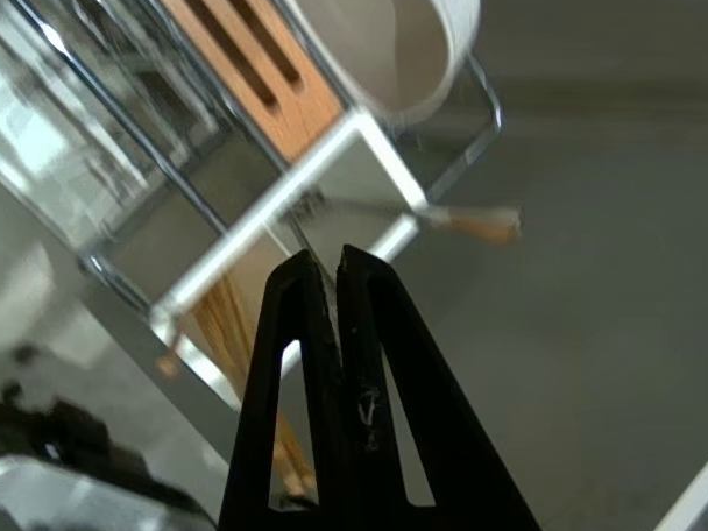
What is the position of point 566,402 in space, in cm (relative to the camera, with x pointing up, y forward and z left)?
(-5.4, 30.6, -8.3)

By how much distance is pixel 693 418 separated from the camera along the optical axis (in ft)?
0.879

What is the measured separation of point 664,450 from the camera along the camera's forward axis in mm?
265

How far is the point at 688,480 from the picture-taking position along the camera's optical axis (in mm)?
249

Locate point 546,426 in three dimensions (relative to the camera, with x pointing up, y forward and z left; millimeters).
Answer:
(-63, 303, -75)

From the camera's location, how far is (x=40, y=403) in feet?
3.034

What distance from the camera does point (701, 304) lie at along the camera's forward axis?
0.310 meters

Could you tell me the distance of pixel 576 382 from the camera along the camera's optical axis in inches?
12.28

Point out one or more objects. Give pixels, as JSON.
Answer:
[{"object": "bowl", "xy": [376, 0]}, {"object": "caddy", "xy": [283, 203]}, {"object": "chopsticks", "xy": [231, 331]}]

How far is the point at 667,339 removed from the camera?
305 millimetres

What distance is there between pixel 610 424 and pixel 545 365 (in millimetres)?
49

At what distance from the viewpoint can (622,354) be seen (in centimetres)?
31.0
